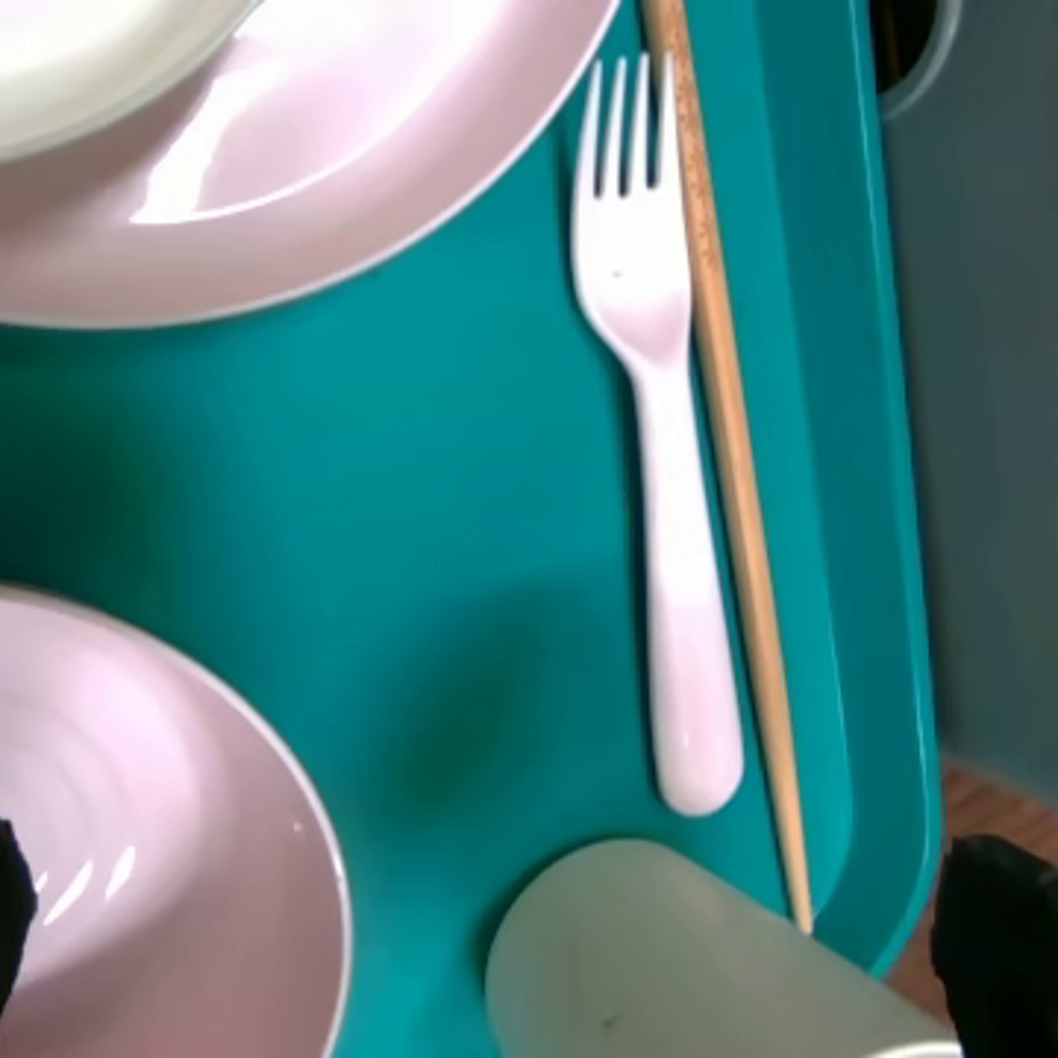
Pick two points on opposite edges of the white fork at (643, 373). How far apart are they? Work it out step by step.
True size ≈ 15.4 cm
Endpoints: (614, 86), (688, 811)
Size in pixels = √((688 - 614)² + (811 - 86)²) = 729 px
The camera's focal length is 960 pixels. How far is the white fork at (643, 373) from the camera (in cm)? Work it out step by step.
Depth = focal length · true size / size in pixels = 960 · 15.4 / 729 = 20.3 cm
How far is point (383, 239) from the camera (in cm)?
15.3
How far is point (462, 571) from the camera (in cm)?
19.3
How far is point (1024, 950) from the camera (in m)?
0.080
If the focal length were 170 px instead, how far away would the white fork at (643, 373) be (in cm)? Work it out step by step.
Depth = focal length · true size / size in pixels = 170 · 15.4 / 729 = 3.6 cm
